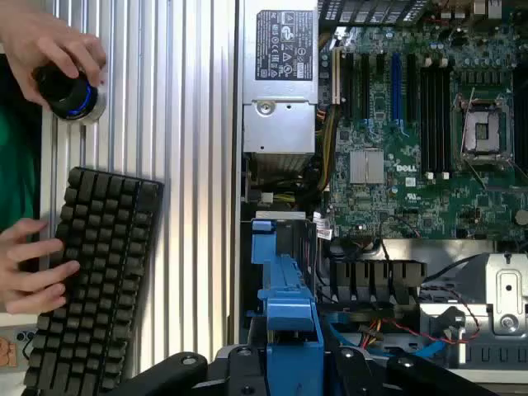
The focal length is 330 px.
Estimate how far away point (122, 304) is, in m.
0.406
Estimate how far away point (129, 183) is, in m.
0.412
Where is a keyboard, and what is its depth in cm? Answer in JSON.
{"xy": [105, 230], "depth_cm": 40.9}
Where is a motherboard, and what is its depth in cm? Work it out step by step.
Position in the image: (431, 143)
Edges: (423, 19), (423, 237)
Size in the image = 237 - 19 = 218 px
True size: about 28.9 cm
Distance = focal length * true size / size in the image = 330 * 28.9 / 218 = 43.7 cm
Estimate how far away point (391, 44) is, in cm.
42.7
